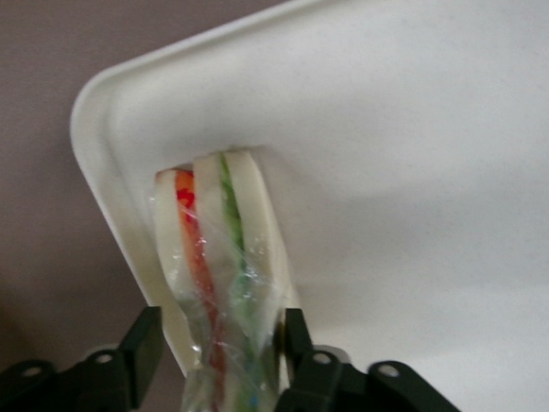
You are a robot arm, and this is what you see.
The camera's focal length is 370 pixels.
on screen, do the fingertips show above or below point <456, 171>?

Below.

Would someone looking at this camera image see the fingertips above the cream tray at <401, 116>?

No.

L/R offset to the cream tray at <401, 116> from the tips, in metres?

Right: 0.075 m.

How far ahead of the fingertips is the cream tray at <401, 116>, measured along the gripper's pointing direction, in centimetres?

Approximately 0.6 cm.

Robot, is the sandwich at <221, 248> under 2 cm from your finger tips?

No.

